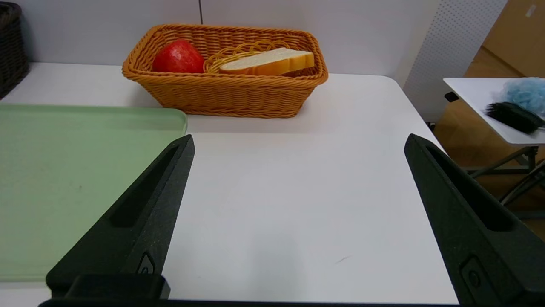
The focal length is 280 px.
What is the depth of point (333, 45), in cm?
55.0
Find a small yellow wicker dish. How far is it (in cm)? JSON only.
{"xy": [247, 49], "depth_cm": 51.5}
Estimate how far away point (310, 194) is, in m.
0.351
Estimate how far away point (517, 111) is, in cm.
90.3
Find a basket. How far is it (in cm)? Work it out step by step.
Position in the image: (207, 94)
Edges: (123, 65), (327, 76)
Size in the image = √((327 − 123)² + (76 − 65)²) = 204 px
Actual size ≈ 28.2 cm
Distance from the camera = focal length × actual size ÷ size in the image = 280 × 28.2 ÷ 204 = 38.7 cm
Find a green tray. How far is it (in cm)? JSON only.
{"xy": [78, 150], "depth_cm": 37.5}
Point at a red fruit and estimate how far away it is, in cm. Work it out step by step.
Position in the image: (179, 59)
Edges: (156, 55), (201, 56)
Size in the image = √((201 − 156)² + (56 − 55)²) = 45 px
Actual size ≈ 6.7 cm
Distance from the camera = focal length × actual size ÷ size in the image = 280 × 6.7 ÷ 45 = 41.7 cm
